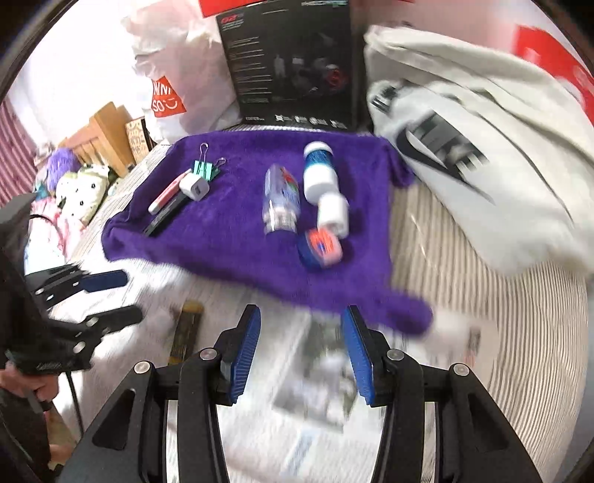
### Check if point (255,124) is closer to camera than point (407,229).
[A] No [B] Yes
[A]

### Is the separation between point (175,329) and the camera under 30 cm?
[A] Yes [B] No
[A]

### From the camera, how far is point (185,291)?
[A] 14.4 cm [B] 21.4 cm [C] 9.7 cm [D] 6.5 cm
[B]

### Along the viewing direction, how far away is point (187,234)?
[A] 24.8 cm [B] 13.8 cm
[A]

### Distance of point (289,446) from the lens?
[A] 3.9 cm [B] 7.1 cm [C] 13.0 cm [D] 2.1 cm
[C]

